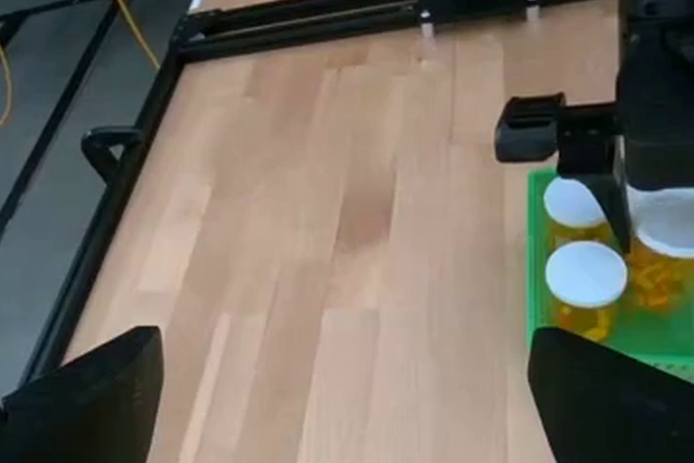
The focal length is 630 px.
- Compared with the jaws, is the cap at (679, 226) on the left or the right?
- I'd say right.
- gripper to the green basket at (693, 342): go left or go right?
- Should be right.
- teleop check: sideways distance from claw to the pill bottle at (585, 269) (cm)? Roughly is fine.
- Probably 18 centimetres to the right.
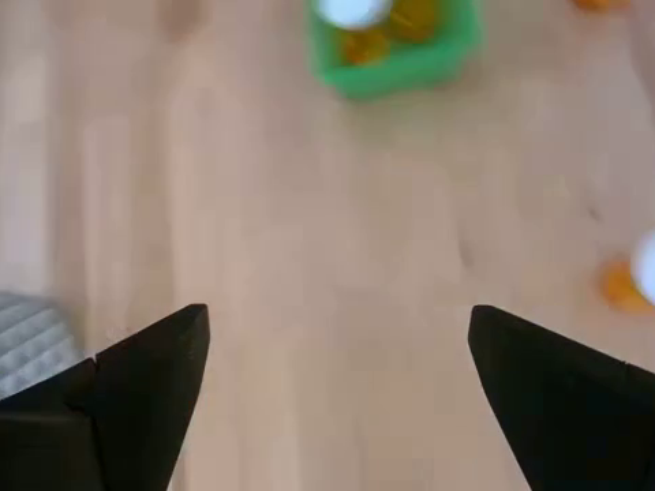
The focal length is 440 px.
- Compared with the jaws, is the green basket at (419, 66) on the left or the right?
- I'd say right.
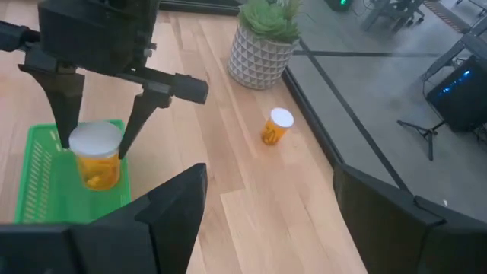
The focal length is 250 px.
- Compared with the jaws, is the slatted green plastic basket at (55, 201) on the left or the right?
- I'd say left.
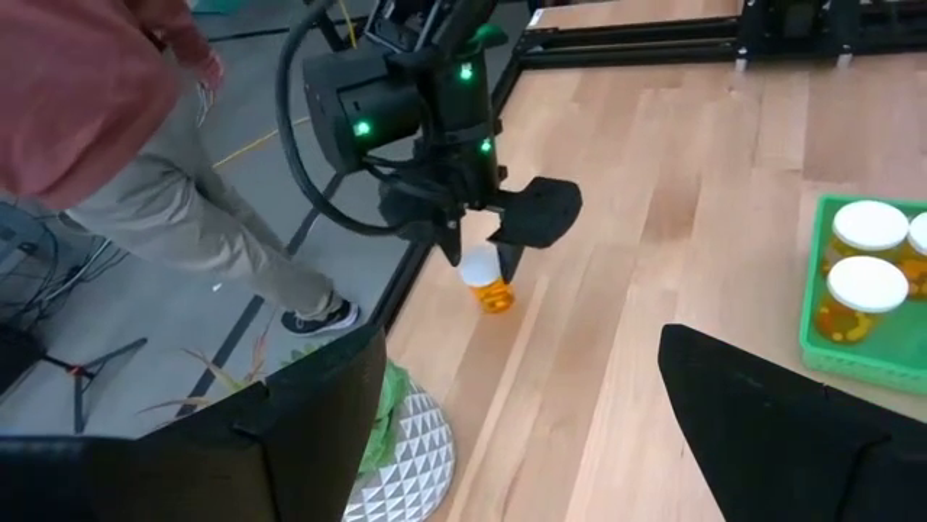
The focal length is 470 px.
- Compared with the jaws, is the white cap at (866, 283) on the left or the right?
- I'd say right.
